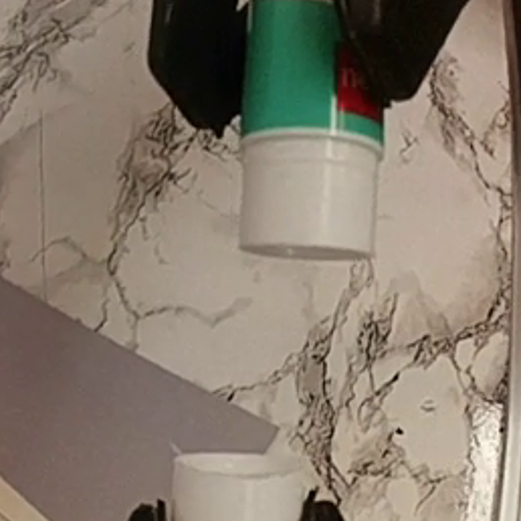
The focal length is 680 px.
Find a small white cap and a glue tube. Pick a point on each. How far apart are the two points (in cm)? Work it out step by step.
Small white cap: at (307, 182), depth ≈ 8.2 cm
Glue tube: at (311, 118), depth ≈ 8.3 cm
Difference in the image plane ≈ 0.8 cm
Depth difference = 8.3 − 8.2 = 0.1 cm
Total distance = √(difference in the image plane² + depth difference²) = √(0.8² + 0.1²) = 0.8 cm
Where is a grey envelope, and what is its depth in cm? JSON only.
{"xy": [75, 419], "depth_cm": 28.3}
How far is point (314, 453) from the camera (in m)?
0.272
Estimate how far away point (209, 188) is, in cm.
37.6
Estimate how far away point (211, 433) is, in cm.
27.9
